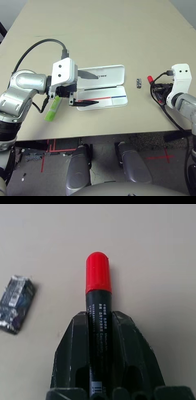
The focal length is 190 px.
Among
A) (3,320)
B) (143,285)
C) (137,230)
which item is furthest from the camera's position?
(137,230)

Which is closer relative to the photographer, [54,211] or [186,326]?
[186,326]

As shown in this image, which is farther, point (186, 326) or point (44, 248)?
point (44, 248)

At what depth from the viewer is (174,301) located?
146 millimetres

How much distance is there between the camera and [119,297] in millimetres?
148

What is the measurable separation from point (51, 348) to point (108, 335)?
46mm

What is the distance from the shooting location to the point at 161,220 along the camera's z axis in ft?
0.591

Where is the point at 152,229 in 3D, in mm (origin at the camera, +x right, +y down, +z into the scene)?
(48, -65, 175)

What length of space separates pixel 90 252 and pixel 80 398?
5.15 inches

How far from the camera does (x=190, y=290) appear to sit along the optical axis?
149 millimetres

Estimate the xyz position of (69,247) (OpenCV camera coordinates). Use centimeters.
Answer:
(-2.5, -4.8, 16.9)

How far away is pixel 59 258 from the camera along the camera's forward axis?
6.46 inches

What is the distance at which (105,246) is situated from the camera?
0.169m

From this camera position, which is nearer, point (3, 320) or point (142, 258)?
point (3, 320)

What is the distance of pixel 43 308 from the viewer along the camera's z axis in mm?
145

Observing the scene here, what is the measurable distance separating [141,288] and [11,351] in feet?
0.354

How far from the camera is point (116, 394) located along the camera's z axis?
0.061m

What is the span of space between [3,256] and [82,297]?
85 millimetres

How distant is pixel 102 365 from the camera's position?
10.3 centimetres

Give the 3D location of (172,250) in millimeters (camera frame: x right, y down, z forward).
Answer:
(63, -44, 165)

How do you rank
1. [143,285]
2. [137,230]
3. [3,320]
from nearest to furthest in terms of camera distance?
[3,320] → [143,285] → [137,230]

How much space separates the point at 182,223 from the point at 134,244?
49mm

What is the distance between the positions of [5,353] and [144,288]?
0.375 ft
